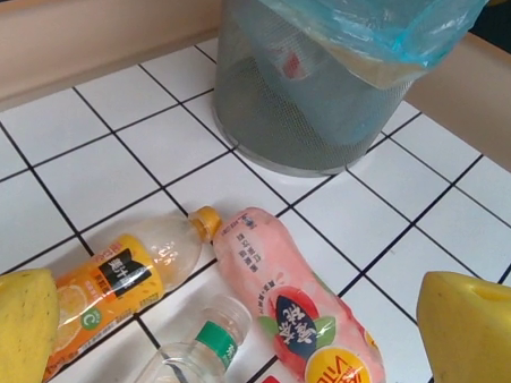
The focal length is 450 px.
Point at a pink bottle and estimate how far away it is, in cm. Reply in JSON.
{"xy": [322, 345], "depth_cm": 32.7}
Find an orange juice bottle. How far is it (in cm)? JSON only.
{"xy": [148, 260], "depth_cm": 35.5}
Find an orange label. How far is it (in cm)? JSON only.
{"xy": [118, 282], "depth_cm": 34.0}
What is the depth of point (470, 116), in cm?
67.5
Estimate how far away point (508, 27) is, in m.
0.595
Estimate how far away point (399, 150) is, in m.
0.591
